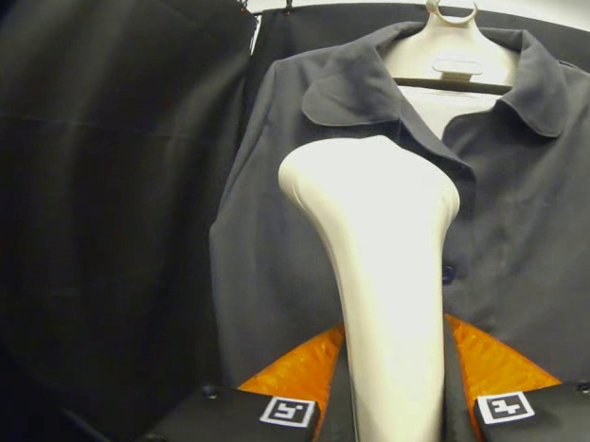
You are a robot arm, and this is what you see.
How far is the point at [292, 279] from where the picture was taken?
Answer: 27.2 cm
Looking at this photo, what's the depth of the point at [398, 48]?
Answer: 27.7 cm
Distance between the point at [182, 185] and the point at [292, 279] please
Answer: 77.6 cm
What is the depth value of the point at [362, 47]?
Answer: 25.5 cm
